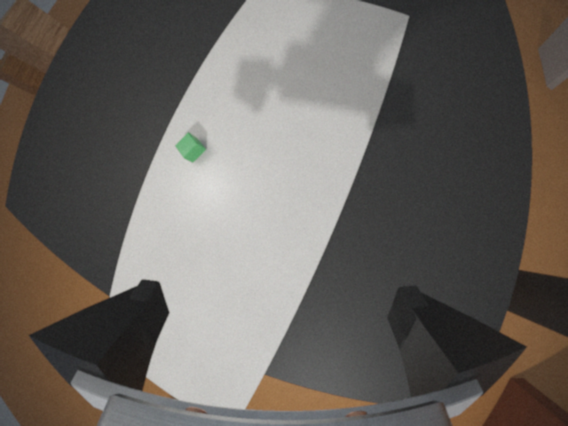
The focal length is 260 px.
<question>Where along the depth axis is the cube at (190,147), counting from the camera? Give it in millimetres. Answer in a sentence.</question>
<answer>That's 234 mm.</answer>
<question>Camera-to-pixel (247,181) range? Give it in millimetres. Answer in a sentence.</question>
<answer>It's 241 mm away.</answer>
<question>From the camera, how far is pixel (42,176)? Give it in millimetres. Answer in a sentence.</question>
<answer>The camera is 321 mm from pixel (42,176).</answer>
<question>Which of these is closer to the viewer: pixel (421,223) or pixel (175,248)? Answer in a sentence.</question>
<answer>Pixel (421,223) is the nearer one.</answer>
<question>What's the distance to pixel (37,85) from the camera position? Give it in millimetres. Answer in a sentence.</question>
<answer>Its depth is about 1317 mm.</answer>
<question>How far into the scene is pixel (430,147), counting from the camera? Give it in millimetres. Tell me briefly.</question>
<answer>About 214 mm from the camera.</answer>
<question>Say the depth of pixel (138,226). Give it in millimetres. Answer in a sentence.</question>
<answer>Its depth is about 262 mm.</answer>
